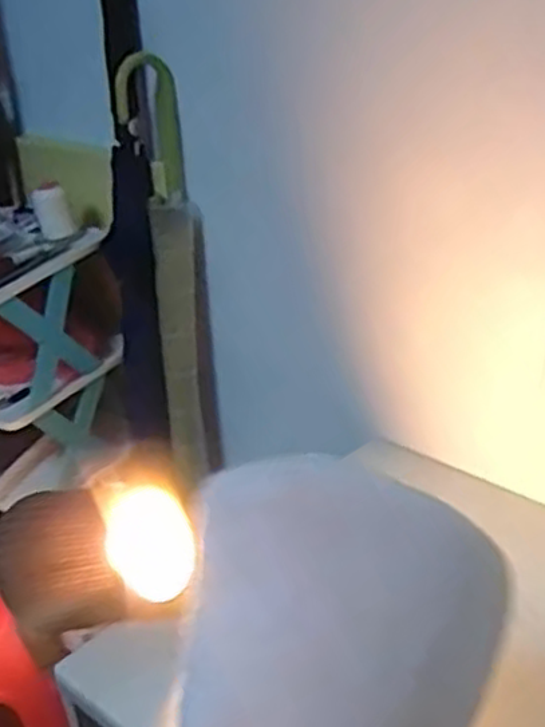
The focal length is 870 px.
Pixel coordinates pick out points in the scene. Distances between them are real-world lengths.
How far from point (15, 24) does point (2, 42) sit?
1.18 inches

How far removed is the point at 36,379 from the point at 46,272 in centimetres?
13.8

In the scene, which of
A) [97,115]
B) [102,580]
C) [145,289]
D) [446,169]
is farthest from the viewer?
[97,115]

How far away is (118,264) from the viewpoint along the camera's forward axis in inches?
46.20

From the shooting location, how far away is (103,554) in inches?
29.81

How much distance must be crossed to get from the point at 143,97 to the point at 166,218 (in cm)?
14.0

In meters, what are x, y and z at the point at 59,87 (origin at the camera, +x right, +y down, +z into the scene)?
(-0.314, -0.396, 1.309)

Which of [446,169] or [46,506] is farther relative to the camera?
[446,169]

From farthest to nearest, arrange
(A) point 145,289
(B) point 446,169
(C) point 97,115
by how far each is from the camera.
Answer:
(C) point 97,115 > (A) point 145,289 > (B) point 446,169

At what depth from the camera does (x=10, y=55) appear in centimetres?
124.7

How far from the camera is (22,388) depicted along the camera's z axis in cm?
111.5

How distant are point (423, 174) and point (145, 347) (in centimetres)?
41.3

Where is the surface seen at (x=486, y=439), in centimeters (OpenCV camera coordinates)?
(25.4, 9.5, 106.4)

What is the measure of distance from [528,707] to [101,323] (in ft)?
2.394

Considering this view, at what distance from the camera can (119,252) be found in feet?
3.838

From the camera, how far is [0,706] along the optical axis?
102.6 centimetres

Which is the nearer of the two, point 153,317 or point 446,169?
point 446,169

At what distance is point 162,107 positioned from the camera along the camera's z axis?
107.8cm

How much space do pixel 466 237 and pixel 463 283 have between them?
0.167 ft

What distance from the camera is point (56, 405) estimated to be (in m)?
1.127

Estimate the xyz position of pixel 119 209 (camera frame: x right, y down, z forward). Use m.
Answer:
(-0.199, -0.195, 1.144)

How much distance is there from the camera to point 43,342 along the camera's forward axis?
1095mm
